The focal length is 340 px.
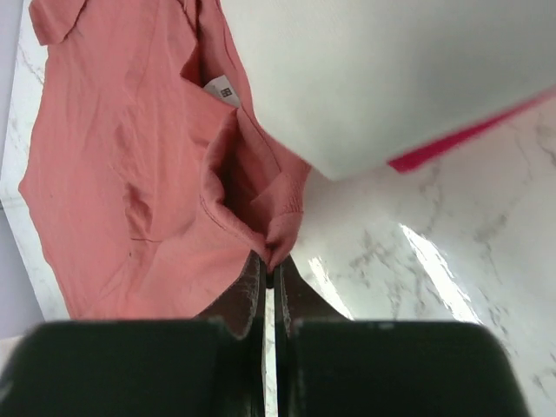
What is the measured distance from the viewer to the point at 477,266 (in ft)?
0.500

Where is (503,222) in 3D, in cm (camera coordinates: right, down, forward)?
(9.6, 0.6, 14.3)

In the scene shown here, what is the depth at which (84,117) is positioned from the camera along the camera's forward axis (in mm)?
383

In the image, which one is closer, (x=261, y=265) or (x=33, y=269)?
(x=261, y=265)

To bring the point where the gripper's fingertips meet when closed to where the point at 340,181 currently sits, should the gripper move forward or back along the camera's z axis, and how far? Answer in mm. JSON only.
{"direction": "forward", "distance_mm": 41}

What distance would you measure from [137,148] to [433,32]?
0.971 feet

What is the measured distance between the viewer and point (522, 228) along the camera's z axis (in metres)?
0.139

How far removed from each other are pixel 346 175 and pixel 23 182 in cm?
67.2

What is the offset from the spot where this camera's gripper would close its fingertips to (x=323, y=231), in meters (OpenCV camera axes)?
(0.030, -0.007, 0.056)

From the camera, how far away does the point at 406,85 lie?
2.93 inches

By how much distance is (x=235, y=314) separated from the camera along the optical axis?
0.263ft

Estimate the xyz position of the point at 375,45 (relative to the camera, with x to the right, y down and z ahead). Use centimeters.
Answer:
(2.1, -3.5, 7.3)

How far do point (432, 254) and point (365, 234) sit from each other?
0.036 metres

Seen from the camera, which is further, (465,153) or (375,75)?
(465,153)

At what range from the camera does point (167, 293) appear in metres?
0.316

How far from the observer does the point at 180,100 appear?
0.821 feet

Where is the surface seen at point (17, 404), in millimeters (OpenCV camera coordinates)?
(-22, 17, 29)

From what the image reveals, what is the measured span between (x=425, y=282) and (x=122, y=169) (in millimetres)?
298

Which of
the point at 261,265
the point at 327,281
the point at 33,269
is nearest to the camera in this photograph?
the point at 261,265

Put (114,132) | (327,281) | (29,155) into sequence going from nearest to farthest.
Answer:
(327,281), (114,132), (29,155)

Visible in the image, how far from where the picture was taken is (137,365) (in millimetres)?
31

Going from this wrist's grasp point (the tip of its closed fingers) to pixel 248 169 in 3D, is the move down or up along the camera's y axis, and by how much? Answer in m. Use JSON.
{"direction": "up", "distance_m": 0.044}

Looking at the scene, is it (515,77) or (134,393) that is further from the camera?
(515,77)

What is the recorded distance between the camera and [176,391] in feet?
0.098

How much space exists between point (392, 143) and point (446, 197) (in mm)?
82

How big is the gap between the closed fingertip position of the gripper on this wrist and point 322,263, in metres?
0.070
